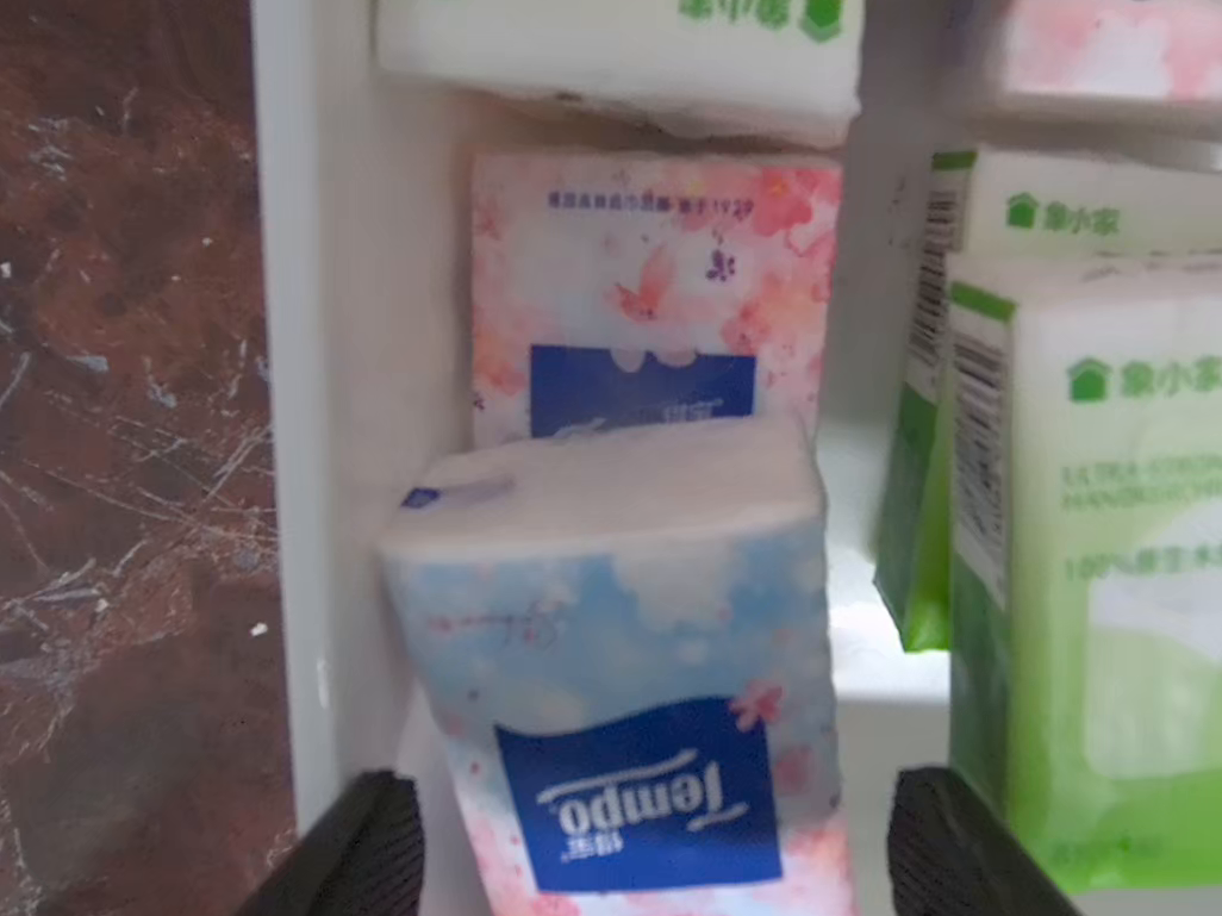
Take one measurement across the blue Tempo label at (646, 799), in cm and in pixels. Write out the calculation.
Real span: about 3.2 cm
Edge pixels: (519, 815), (770, 785)
Span in the image = sqrt((770 - 519)^2 + (815 - 785)^2) = 253 px
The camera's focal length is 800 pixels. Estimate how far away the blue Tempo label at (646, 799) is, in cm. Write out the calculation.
Distance = focal length * real span / span in the image = 800 * 3.2 / 253 = 10.1 cm
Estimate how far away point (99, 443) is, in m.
0.150
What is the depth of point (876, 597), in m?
0.154
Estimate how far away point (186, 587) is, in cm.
15.6
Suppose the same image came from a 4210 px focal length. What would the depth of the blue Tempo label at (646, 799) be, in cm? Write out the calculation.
Distance = focal length * real span / span in the image = 4210 * 3.2 / 253 = 53.2 cm
